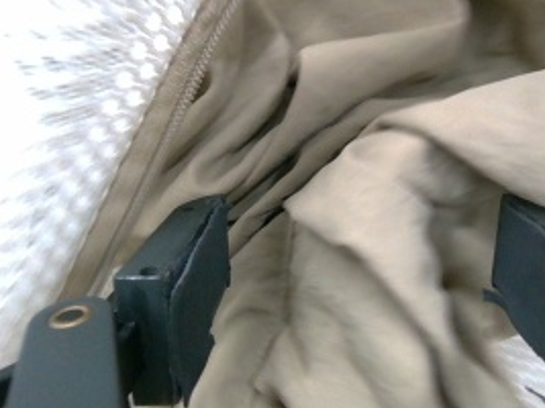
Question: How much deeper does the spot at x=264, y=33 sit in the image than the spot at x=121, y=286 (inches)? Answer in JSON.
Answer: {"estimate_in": 1.4}

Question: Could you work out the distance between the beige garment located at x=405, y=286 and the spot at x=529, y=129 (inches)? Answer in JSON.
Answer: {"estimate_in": 1.5}

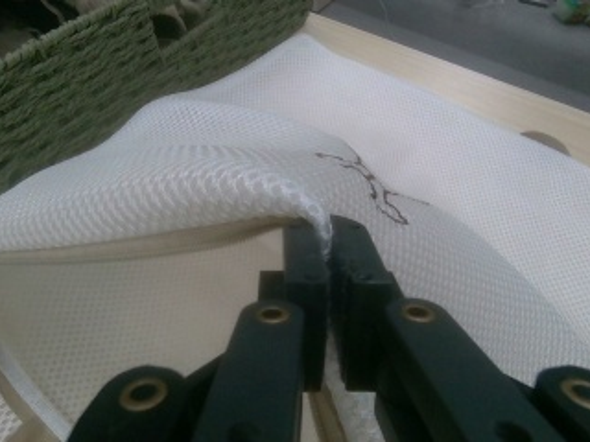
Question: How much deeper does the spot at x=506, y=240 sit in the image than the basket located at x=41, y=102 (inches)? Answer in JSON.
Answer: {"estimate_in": 2.8}

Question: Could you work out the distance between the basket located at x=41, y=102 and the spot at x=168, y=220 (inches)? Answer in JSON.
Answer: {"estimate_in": 6.8}

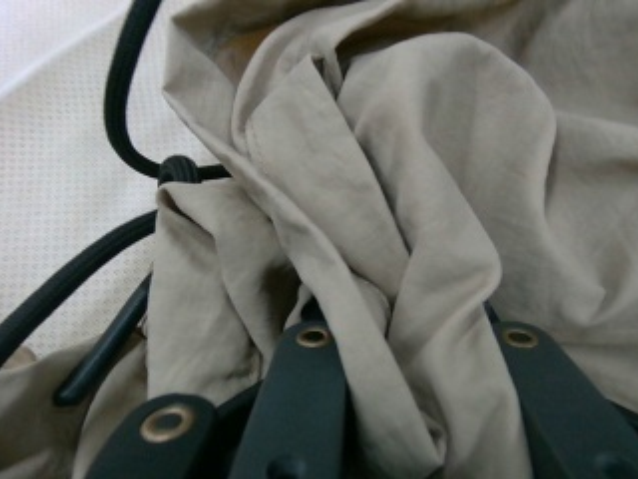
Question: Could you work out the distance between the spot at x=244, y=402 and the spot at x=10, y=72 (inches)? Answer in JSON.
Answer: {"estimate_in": 8.7}

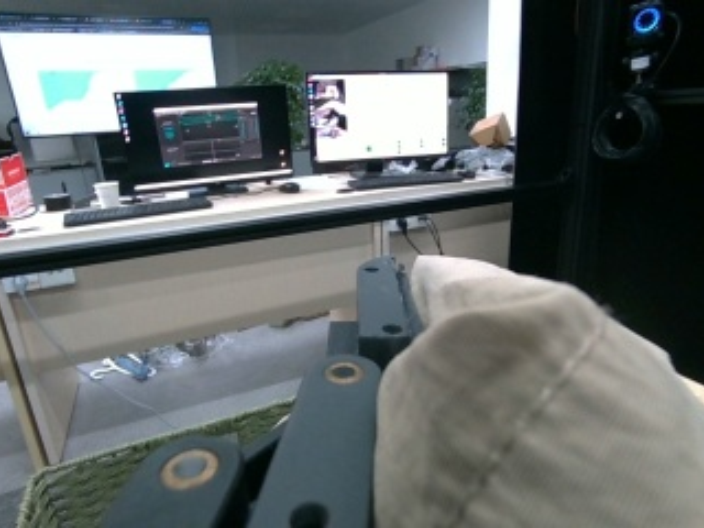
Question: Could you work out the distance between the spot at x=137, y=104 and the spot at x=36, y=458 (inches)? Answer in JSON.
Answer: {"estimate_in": 45.7}

